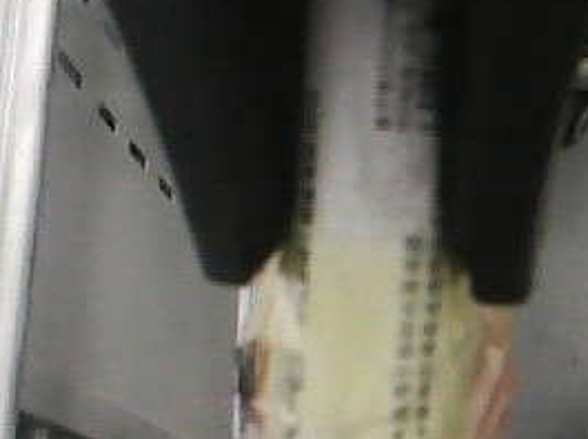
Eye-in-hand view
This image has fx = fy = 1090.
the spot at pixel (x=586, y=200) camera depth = 113.5 cm.
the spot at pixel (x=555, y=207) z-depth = 113.8 cm.
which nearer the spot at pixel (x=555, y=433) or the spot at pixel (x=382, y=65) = The spot at pixel (x=382, y=65).
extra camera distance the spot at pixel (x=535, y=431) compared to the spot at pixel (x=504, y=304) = 95.3 cm.
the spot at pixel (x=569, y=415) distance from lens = 104.7 cm.
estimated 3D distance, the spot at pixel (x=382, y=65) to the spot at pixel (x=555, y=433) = 101.0 cm.
